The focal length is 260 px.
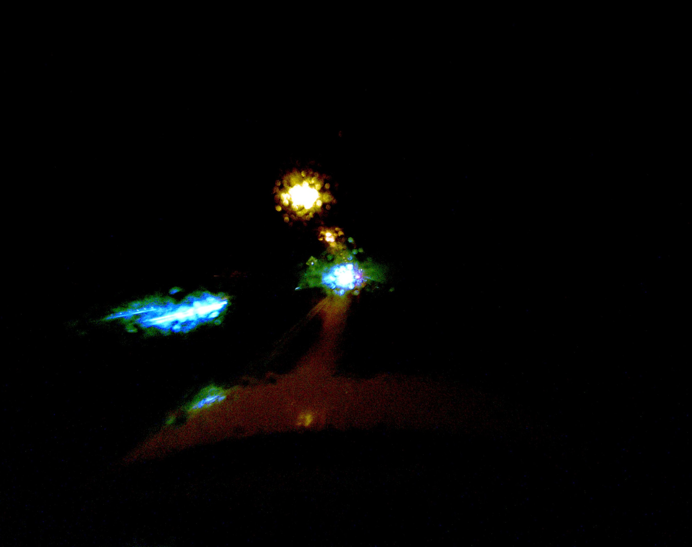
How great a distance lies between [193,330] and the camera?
18.1 feet

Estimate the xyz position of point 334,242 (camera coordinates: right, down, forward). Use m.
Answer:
(-1.69, -3.13, 27.61)

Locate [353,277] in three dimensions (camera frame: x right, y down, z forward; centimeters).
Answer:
(40, 73, 3738)

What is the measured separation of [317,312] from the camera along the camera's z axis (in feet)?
33.0

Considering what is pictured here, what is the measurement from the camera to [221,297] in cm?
587

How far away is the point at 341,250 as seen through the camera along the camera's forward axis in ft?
126

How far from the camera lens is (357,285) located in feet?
122

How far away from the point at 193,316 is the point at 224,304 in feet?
2.09

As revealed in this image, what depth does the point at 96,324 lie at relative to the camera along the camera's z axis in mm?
6728

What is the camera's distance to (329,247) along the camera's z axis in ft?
120

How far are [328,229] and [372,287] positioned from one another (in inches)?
321

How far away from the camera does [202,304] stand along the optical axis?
18.5 feet

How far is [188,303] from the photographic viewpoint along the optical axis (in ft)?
18.2

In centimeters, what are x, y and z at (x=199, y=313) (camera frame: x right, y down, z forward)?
(-325, 88, 556)
